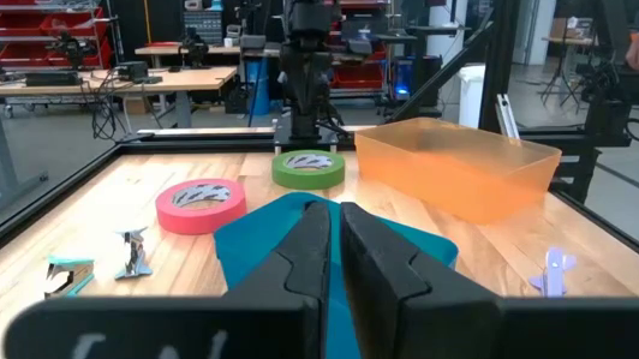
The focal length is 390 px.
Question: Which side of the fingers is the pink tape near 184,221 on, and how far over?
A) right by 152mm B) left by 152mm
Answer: B

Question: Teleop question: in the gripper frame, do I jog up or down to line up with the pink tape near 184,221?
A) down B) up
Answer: A

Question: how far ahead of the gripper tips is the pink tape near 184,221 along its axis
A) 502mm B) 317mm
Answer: B

